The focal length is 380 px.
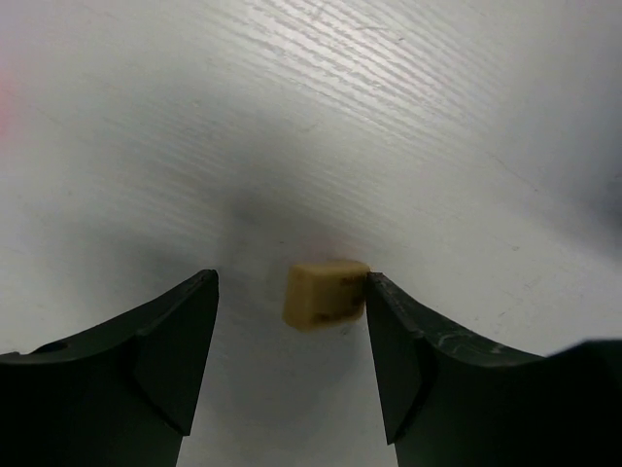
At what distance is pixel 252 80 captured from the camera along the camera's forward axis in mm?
133

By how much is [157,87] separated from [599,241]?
0.186 metres

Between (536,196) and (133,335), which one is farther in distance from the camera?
(536,196)

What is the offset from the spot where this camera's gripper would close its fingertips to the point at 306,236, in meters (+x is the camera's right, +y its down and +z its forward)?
(0.007, -0.017, 0.003)

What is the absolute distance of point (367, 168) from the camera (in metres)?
0.145

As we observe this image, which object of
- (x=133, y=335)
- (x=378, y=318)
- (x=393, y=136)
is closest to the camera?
(x=133, y=335)

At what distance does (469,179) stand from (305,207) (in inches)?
2.56

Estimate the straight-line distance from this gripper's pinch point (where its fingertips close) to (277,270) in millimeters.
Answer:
9

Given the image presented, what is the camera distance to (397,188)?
148 mm

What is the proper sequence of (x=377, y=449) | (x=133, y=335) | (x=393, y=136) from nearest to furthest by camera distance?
(x=133, y=335)
(x=393, y=136)
(x=377, y=449)

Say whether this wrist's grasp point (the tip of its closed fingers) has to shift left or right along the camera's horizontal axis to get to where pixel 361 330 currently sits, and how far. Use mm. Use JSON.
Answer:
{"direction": "right", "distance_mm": 30}

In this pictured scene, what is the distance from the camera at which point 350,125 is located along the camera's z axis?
0.459 ft

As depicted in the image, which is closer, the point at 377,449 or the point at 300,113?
the point at 300,113

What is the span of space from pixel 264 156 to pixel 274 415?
12.0 centimetres

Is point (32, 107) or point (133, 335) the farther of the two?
point (32, 107)

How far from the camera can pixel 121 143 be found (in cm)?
13.8

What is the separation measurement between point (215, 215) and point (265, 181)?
0.078ft

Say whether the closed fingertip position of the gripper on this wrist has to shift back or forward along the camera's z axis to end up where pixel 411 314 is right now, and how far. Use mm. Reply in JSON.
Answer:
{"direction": "back", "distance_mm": 52}

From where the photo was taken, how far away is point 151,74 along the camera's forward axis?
5.17 inches

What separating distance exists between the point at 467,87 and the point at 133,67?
119 mm

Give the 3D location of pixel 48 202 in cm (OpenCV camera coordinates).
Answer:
(-9.7, -1.3, 14.3)

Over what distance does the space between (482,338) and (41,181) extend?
15.5 cm

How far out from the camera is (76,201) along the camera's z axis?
0.144 metres

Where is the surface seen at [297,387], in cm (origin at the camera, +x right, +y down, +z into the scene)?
(-0.3, 6.9, 17.5)

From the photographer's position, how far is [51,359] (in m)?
0.062

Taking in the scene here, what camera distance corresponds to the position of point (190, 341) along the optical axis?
0.379ft

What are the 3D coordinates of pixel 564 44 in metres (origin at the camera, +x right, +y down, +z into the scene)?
(0.093, -0.069, 0.135)
